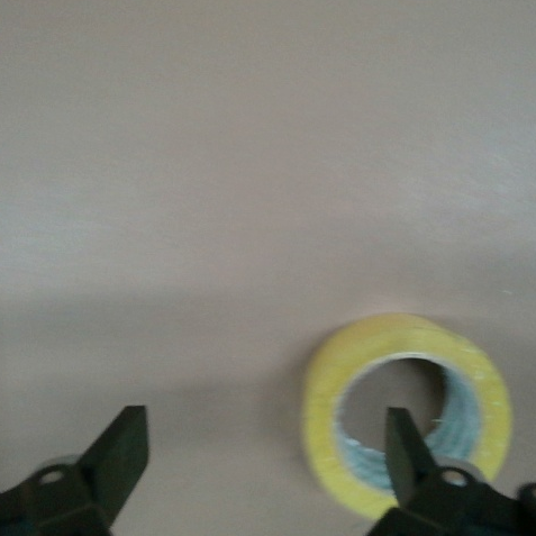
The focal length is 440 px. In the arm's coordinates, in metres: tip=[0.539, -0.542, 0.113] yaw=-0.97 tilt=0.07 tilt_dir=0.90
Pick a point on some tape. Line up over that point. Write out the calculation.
Tape: pixel (321, 410)
Spot straight below the gripper: (281, 365)
Offset right in the picture ≈ 0.023 m
Offset up in the picture ≈ -0.012 m
Picture right, in the arm's axes = (cos(yaw), sin(yaw)) = (cos(-0.97), sin(-0.97)) = (0.565, -0.825)
Picture up, in the arm's axes = (-sin(yaw), cos(yaw)) = (0.825, 0.565)
Move = offset right × picture right + offset up × picture up = 0.023 × (0.565, -0.825) + (-0.012) × (0.825, 0.565) = (0.003, -0.026) m
Goal = tip + move = (0.539, -0.542) + (0.003, -0.026) = (0.542, -0.568) m
Length of the move = √(0.003² + (-0.026)²) = 0.026 m
Lined up before moving (within 0.02 m)? 0.026 ≥ 0.02, so no
